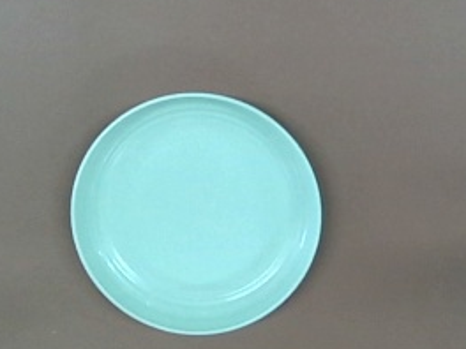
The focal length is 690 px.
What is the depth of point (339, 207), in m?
0.567
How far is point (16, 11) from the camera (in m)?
0.537
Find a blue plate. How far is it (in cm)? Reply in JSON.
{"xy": [196, 196], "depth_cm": 56.1}
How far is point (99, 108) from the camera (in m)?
0.551
